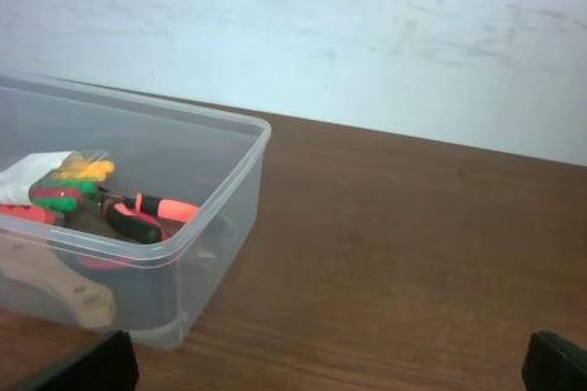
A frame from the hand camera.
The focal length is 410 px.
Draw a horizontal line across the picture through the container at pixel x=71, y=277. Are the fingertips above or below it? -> below
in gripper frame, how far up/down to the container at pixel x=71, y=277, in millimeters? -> down by 68 millimeters
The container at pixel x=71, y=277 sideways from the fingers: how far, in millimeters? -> left by 149 millimeters
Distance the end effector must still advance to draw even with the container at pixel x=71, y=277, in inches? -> 4.9 inches
